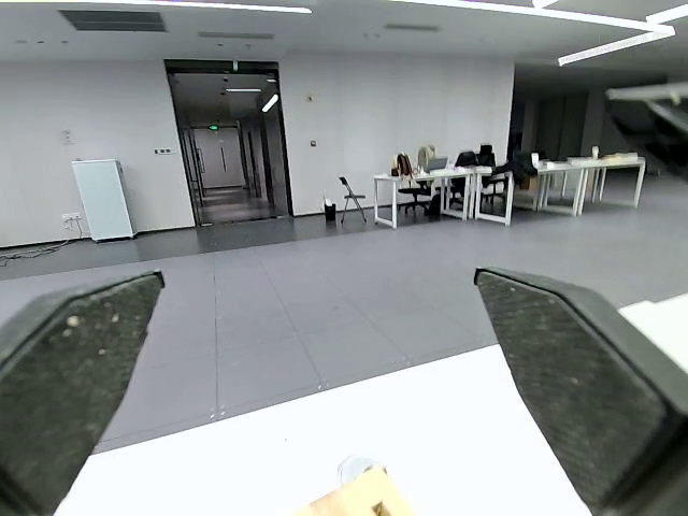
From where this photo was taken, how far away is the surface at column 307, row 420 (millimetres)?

390

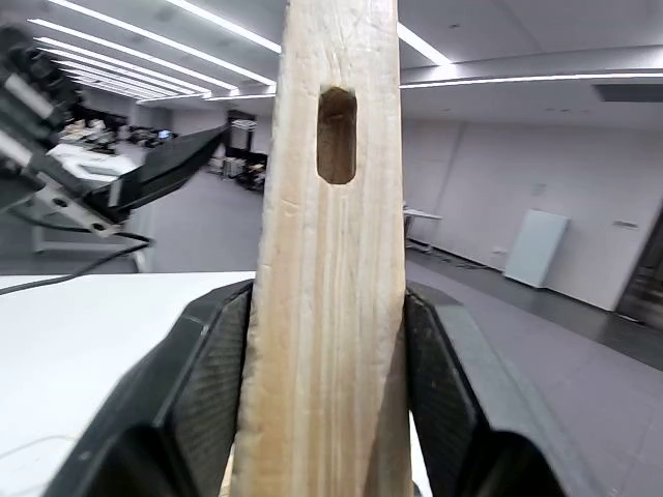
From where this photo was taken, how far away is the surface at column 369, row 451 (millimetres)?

73

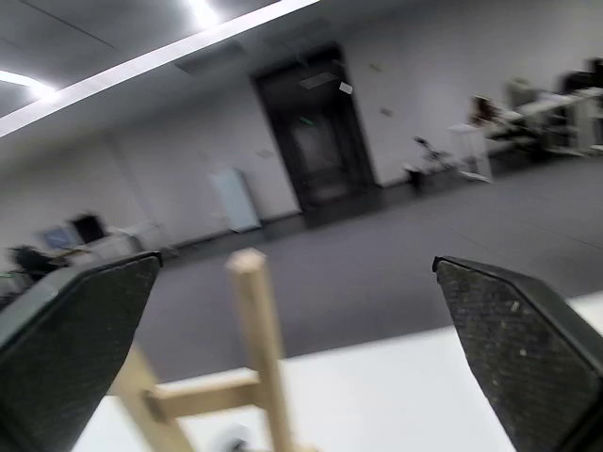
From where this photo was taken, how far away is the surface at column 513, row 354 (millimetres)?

67

